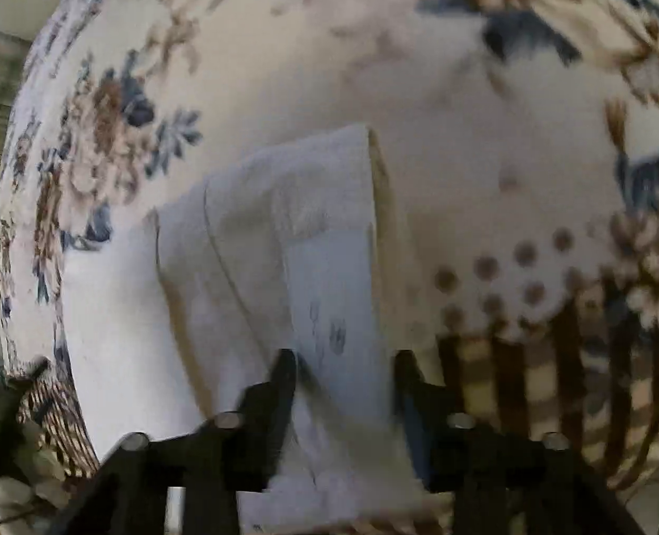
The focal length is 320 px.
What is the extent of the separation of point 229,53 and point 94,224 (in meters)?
0.246

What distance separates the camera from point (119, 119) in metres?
0.287

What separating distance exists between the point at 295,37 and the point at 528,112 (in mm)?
168

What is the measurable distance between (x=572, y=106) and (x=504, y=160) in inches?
2.39

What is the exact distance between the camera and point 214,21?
0.757ft

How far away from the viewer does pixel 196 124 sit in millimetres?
234

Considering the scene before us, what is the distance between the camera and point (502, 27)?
0.449 ft

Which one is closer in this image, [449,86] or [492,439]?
[492,439]

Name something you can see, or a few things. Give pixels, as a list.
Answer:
- folded white cotton pants [262,255]

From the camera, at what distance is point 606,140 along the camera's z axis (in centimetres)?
12.1

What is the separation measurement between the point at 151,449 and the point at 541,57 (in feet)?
0.837

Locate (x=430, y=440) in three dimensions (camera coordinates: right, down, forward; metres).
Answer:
(0.026, 0.045, 0.072)

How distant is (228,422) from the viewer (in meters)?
0.081

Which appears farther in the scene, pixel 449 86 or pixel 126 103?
pixel 126 103

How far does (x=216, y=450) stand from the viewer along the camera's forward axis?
0.068 m

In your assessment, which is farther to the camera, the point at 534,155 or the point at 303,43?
the point at 303,43

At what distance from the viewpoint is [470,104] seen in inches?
5.80

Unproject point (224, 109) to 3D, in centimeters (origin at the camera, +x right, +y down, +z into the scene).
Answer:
(-8.3, -12.3, 22.0)
